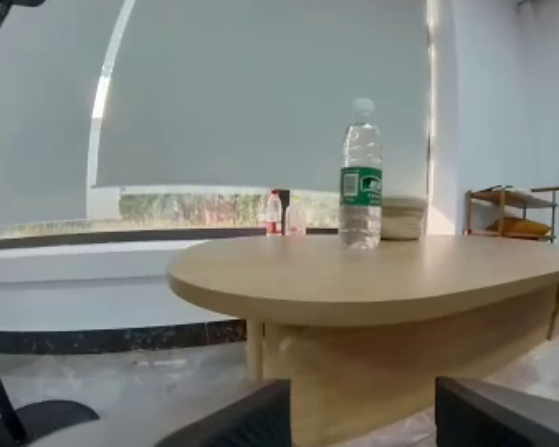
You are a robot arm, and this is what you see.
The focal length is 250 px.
Of the point at column 243, row 120 and the point at column 414, row 204, the one in front from the camera's view is the point at column 414, row 204.
The Euclidean distance from the point at column 217, row 351 to the point at column 184, row 191 measures 0.73 m.
The camera sees the point at column 181, row 156 at a depth of 1.21 m.
From the camera's viewpoint, the farther of the point at column 217, row 351 and the point at column 212, row 177 is the point at column 212, row 177.
The point at column 212, row 331 sits 1.06 m from the camera.
As far as I can tell, the point at column 184, row 191 is 1.24 m from the camera.
